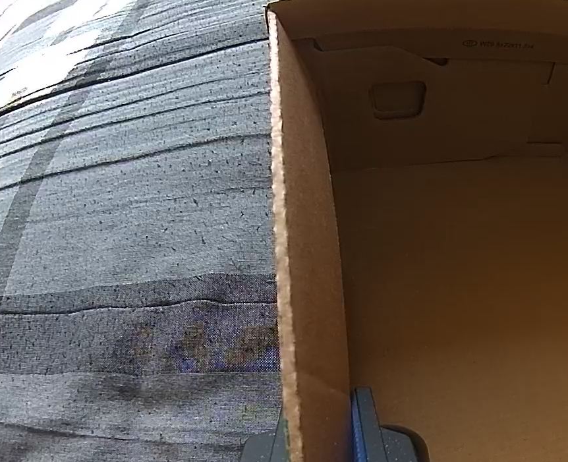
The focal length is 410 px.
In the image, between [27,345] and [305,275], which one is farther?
[27,345]

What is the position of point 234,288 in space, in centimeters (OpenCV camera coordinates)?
(-2.5, 2.9, 20.8)

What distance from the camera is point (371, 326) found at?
186 millimetres

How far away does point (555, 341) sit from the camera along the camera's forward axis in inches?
6.50

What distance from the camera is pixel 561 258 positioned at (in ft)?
0.616

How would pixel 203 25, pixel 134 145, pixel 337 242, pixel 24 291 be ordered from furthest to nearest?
pixel 203 25
pixel 134 145
pixel 24 291
pixel 337 242

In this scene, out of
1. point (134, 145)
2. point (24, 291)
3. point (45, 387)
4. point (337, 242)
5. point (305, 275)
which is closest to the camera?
point (305, 275)

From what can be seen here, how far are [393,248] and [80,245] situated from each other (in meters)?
0.194

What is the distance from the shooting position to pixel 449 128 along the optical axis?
8.41 inches

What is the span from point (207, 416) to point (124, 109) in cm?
26.8

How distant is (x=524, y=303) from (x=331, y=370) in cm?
13.4

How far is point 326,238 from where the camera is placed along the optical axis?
12.9 centimetres

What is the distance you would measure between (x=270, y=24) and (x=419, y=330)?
15.3cm

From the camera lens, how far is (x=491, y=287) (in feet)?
0.614

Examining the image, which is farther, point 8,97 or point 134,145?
point 8,97

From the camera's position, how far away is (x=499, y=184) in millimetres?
220

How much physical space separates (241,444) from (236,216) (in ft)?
0.411

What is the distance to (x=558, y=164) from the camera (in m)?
0.221

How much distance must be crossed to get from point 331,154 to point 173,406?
158 mm

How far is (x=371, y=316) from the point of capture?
0.621 feet

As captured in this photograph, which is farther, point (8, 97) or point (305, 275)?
point (8, 97)

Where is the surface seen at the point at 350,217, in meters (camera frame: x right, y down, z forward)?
(0.036, -0.007, 0.222)

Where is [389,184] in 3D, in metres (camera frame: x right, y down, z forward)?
(0.060, -0.028, 0.231)
